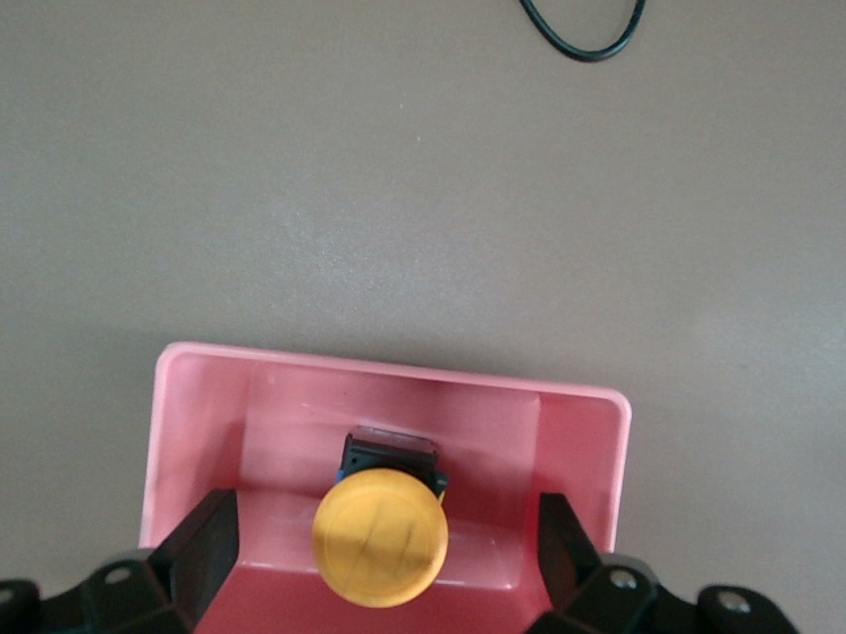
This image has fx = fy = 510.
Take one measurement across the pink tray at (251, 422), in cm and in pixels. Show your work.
Real span ≈ 14.3 cm
Edge pixels: (146, 482), (614, 531)
Span in pixels = √((614 - 146)² + (531 - 482)²) = 471 px
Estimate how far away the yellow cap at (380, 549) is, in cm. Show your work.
Real span ≈ 3.8 cm
Edge pixels: (380, 469), (380, 606)
Span in pixels = 606 - 469 = 137 px
Distance = focal length · real span / span in pixels = 510 · 3.8 / 137 = 14.1 cm
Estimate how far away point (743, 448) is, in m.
0.23
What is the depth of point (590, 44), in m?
0.23
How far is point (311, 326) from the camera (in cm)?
22.2
